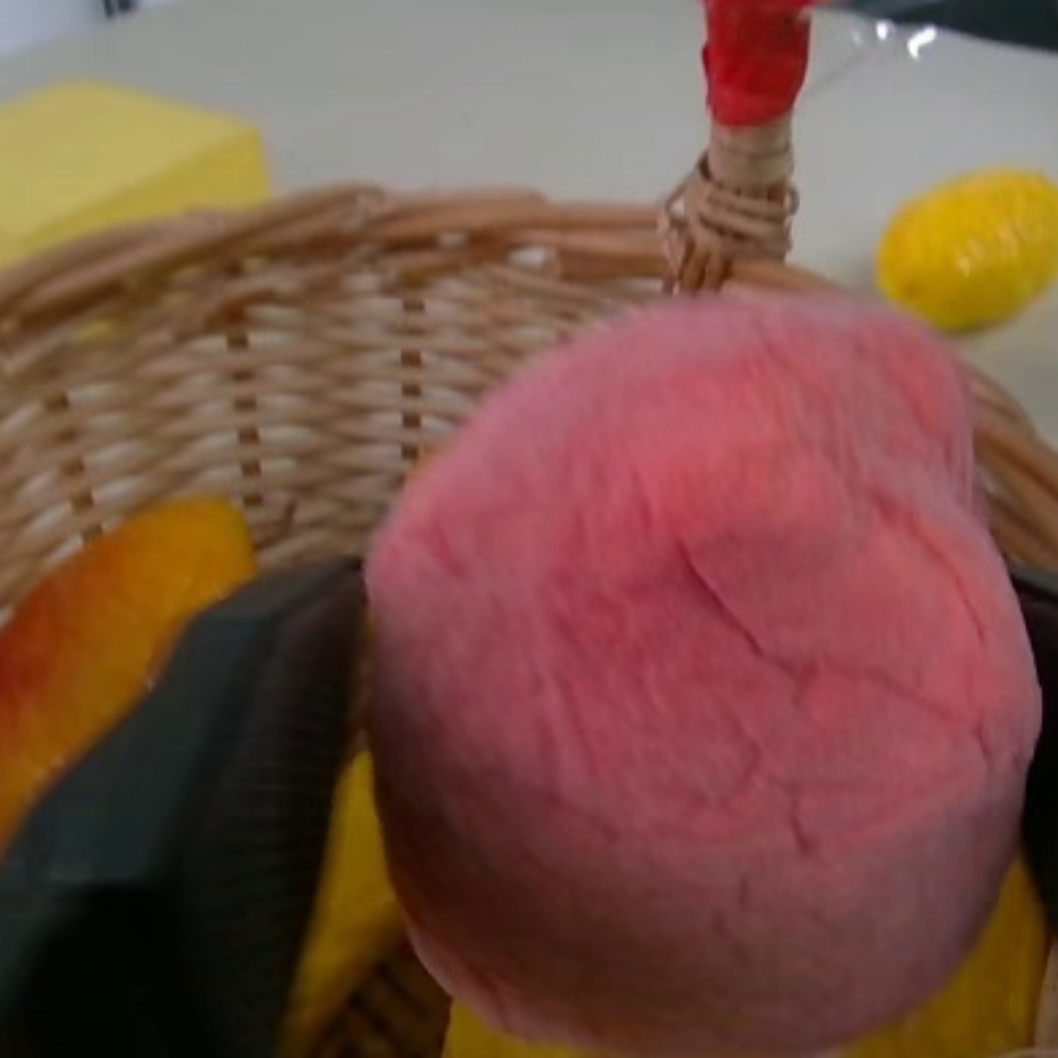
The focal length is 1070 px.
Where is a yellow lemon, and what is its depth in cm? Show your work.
Location: (973, 246)
Edge pixels: (943, 183), (1012, 320)
Span in the image = √((1012 - 943)² + (320 - 183)²) = 153 px
Actual span ≈ 5.4 cm
Depth = focal length · actual span / span in the image = 1070 · 5.4 / 153 = 37.8 cm
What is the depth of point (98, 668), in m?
0.180
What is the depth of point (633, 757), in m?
0.077
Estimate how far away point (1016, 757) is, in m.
0.079
